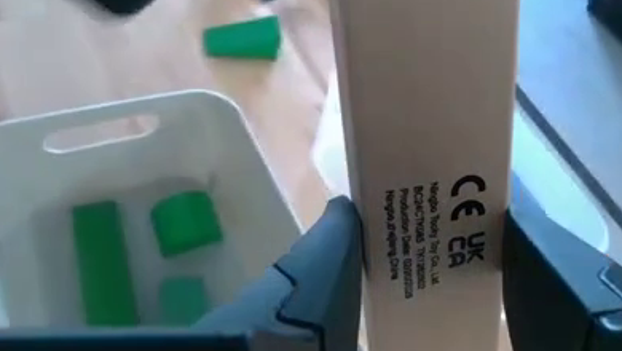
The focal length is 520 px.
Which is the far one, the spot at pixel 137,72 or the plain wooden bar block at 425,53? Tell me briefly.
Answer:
The spot at pixel 137,72, by depth.
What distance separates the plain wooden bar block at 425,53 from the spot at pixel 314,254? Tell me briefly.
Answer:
roughly 0.04 metres
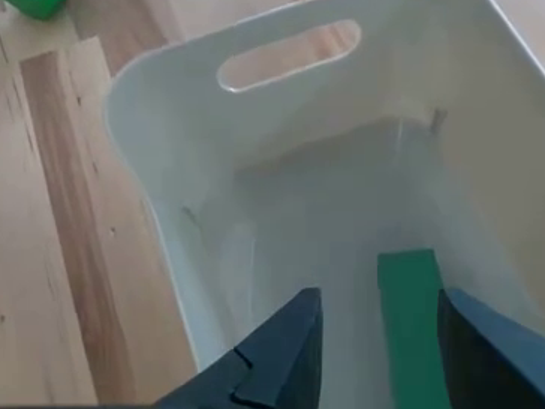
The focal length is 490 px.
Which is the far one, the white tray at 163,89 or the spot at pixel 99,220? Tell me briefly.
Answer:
The spot at pixel 99,220, by depth.
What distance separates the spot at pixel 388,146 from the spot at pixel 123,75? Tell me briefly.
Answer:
roughly 0.13 metres
